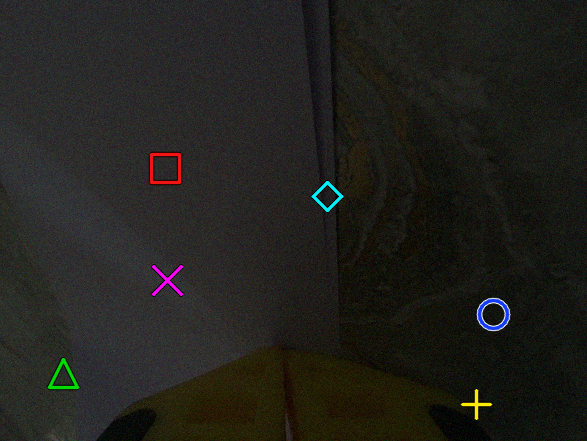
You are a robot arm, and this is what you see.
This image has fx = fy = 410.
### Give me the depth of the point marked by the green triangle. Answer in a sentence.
It's about 16.6 cm away.

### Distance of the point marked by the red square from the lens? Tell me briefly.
Roughly 8.2 cm from the viewpoint.

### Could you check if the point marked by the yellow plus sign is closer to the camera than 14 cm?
Yes

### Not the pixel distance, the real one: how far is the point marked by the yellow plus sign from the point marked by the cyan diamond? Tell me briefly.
approx 4.5 cm

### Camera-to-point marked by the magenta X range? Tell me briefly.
Around 9.9 cm.

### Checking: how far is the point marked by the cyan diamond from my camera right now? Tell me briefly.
Estimated at 6.8 cm.

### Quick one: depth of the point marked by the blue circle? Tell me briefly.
About 6.3 cm.

